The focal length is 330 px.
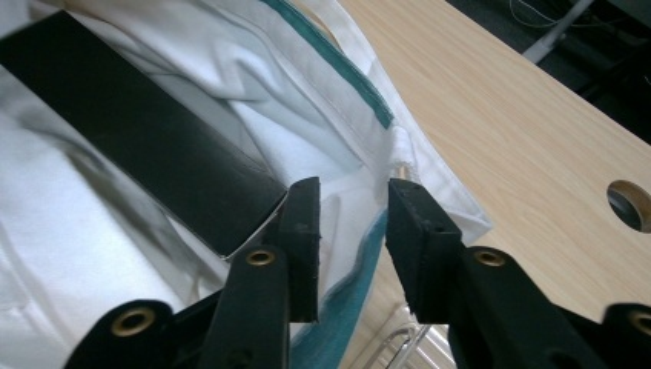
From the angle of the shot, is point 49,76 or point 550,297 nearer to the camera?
point 49,76

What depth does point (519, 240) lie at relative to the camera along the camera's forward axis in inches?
9.97

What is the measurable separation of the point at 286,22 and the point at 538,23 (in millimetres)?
1683

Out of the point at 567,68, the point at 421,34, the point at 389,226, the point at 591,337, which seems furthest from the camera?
the point at 567,68

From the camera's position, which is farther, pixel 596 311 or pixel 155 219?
pixel 596 311

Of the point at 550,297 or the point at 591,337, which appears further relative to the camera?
the point at 550,297

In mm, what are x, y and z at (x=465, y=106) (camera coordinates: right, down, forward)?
(130, -71, 308)

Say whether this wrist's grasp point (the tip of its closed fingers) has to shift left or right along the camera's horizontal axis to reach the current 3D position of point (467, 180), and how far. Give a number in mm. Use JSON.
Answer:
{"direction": "right", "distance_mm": 107}

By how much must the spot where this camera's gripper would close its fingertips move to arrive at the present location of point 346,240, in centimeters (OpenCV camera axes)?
(0.1, 1.9, 4.2)

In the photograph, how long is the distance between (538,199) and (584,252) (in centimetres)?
5.1

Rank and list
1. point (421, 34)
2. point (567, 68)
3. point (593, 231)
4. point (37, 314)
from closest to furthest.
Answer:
point (37, 314), point (593, 231), point (421, 34), point (567, 68)

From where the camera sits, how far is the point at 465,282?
6.6 cm

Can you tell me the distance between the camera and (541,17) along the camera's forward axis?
1.466m

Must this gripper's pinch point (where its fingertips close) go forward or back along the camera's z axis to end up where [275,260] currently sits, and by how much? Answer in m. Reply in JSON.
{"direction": "back", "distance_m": 0.043}

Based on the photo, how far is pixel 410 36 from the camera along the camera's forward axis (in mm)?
341

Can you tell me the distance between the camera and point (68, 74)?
0.187 m

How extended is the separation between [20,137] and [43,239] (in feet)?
0.269

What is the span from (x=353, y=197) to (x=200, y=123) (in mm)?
94

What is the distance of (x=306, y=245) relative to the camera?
0.077 metres

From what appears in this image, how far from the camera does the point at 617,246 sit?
26.5cm

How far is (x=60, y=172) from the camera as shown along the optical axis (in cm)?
19.3

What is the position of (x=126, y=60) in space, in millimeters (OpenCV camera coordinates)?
(-118, -73, 197)

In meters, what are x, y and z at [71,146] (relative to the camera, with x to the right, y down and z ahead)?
(-0.165, -0.024, 0.215)

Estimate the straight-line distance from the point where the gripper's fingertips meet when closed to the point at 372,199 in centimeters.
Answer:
5.5

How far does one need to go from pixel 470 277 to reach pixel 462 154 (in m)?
0.239

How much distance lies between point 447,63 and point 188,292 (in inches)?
12.01

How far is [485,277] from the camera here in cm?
6.3
